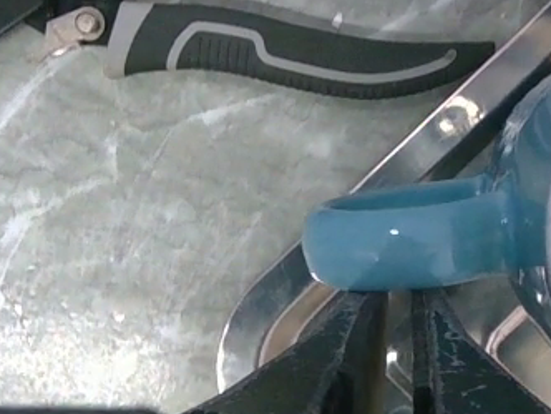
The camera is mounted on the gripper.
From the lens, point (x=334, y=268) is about 5 inches away.
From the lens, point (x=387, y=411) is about 9 inches away.
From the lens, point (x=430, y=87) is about 8 inches away.
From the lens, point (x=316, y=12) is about 8 inches away.
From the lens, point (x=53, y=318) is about 9 inches away.
